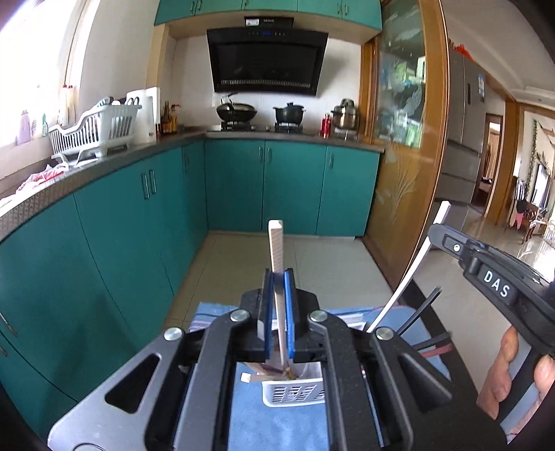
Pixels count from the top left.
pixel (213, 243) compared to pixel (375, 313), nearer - pixel (375, 313)
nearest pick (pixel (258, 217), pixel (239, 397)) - pixel (239, 397)
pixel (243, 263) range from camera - 1.37 metres
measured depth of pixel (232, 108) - 1.36 metres
